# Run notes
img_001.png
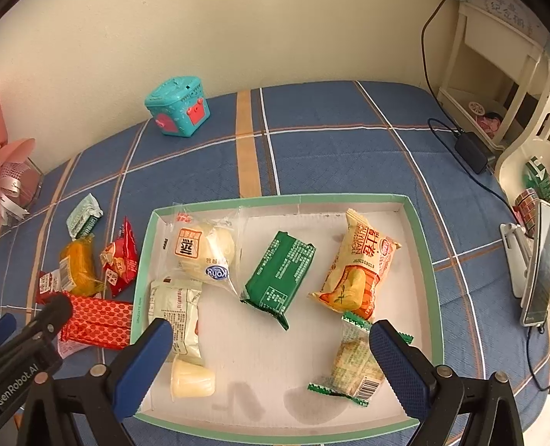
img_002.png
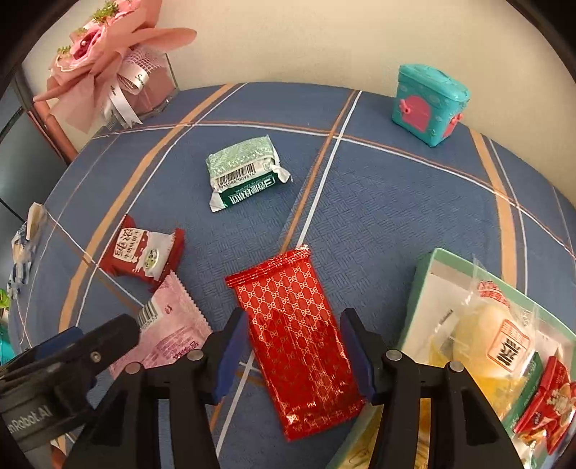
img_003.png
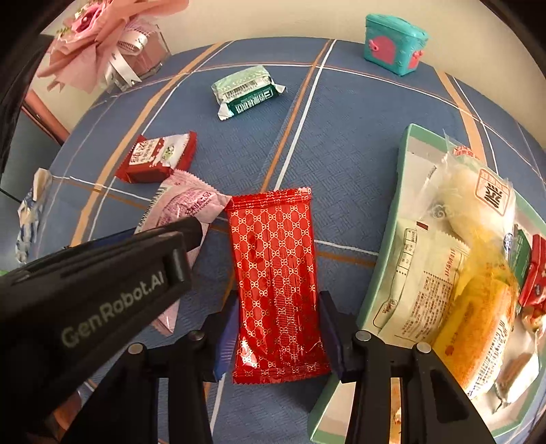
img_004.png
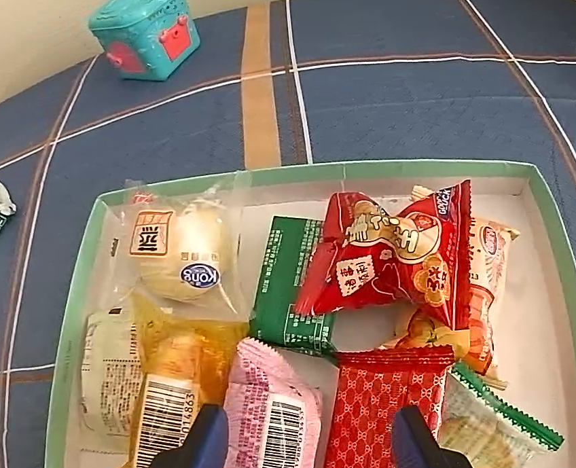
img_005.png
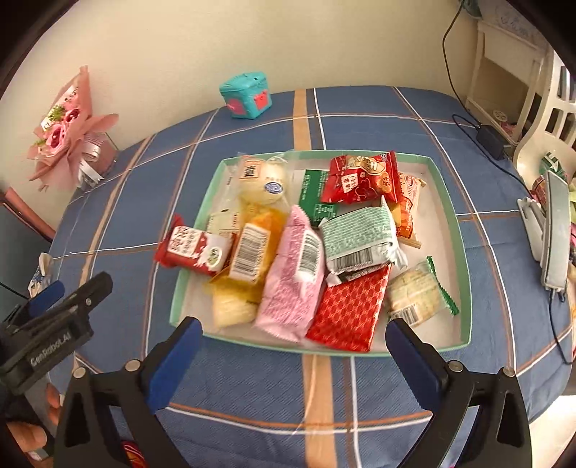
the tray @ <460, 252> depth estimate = 180 millimeters
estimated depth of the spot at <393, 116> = 320 millimeters
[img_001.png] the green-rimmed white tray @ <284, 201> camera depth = 247 millimeters
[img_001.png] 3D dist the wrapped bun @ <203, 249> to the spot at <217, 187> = 117 millimeters
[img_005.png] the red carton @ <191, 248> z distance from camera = 203 millimeters
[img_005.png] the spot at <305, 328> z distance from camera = 180 millimeters
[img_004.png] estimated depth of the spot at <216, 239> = 214 millimeters
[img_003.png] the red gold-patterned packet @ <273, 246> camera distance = 119 millimeters
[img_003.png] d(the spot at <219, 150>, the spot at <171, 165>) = 46 millimeters
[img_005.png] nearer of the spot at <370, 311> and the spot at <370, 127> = the spot at <370, 311>
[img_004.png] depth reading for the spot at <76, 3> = 421 millimeters
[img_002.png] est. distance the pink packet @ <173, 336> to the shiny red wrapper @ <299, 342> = 77 millimeters
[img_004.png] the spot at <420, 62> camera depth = 330 millimeters
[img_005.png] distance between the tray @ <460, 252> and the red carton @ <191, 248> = 272 millimeters
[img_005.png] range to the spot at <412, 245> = 189 millimeters
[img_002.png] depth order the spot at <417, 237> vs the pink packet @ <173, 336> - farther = the spot at <417, 237>
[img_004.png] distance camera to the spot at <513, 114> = 287 millimeters
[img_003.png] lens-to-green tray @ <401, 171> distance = 119 millimeters
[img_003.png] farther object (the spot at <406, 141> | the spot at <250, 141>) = the spot at <250, 141>
